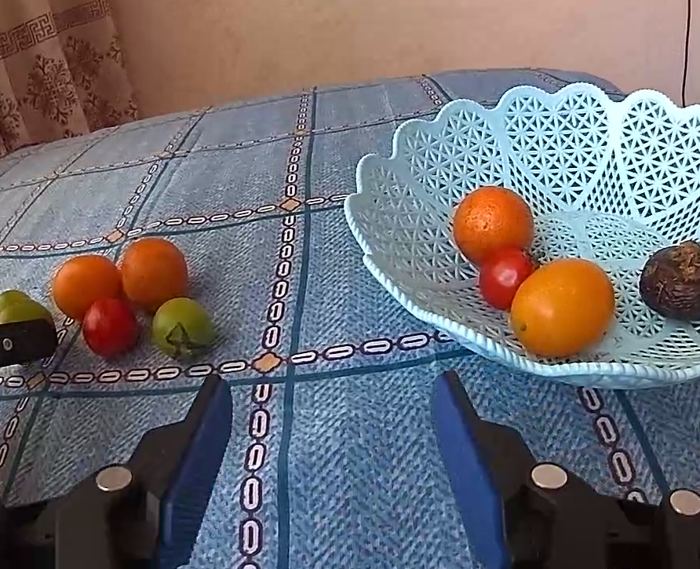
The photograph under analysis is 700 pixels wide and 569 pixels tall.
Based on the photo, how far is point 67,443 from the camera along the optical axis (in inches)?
7.09

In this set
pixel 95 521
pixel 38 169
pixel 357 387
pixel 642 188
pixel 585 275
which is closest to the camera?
pixel 95 521

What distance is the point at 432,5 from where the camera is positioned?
3.293ft

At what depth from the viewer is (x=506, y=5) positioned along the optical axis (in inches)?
39.18

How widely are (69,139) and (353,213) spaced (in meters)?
0.542

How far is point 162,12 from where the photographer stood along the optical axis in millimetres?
996

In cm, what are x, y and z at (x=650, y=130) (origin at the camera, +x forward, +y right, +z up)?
(23.6, 18.0, 8.9)

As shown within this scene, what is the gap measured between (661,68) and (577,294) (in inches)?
52.83

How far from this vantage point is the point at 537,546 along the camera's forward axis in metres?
0.066

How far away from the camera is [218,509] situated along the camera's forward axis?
6.08 inches

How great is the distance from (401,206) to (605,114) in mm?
147

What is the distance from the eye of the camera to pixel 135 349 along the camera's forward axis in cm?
22.5

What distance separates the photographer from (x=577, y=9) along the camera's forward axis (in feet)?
3.225

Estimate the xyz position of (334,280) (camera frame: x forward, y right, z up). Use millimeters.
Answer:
(248, -8, 2)

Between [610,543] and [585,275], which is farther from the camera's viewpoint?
[585,275]

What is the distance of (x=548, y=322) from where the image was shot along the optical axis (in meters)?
0.166

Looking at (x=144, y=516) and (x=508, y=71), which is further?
(x=508, y=71)

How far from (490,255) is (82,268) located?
0.687ft

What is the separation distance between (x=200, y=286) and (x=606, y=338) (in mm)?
208

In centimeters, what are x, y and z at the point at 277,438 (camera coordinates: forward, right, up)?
(17.8, -2.8, -6.0)

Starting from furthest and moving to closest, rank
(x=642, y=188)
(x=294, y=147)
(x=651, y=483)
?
1. (x=294, y=147)
2. (x=642, y=188)
3. (x=651, y=483)

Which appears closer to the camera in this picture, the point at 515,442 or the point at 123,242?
the point at 515,442
